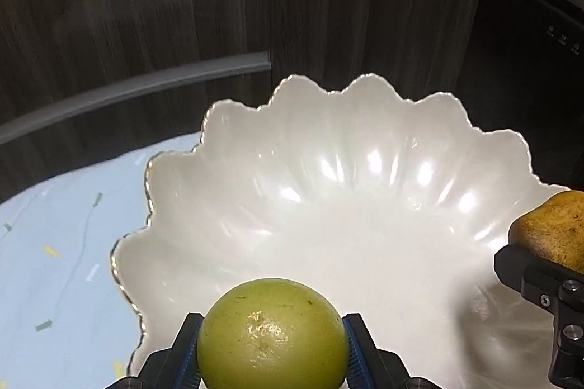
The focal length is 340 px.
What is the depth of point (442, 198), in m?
0.238
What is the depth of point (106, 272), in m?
0.221
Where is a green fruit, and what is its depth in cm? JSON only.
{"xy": [272, 347], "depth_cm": 8.2}
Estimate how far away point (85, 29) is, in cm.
38.6
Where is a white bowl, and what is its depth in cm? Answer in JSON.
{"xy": [365, 195], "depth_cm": 25.3}
